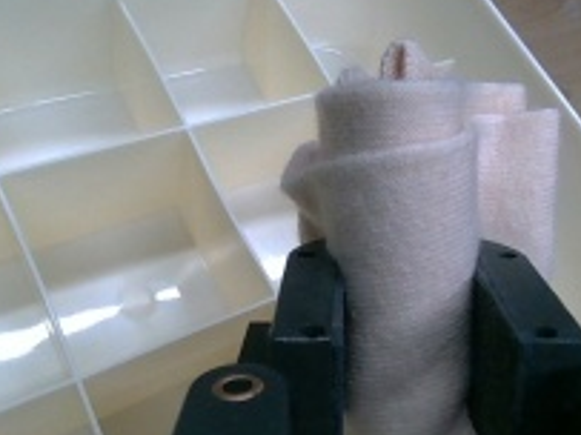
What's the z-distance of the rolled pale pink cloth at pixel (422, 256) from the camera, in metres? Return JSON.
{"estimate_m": 0.09}
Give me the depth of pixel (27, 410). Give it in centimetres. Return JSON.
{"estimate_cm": 16}
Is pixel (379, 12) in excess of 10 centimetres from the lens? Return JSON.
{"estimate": true}
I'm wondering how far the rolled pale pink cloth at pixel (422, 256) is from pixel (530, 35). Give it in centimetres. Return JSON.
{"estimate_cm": 31}
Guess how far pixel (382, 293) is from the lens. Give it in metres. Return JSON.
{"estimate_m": 0.09}
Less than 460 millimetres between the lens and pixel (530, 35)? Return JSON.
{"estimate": true}
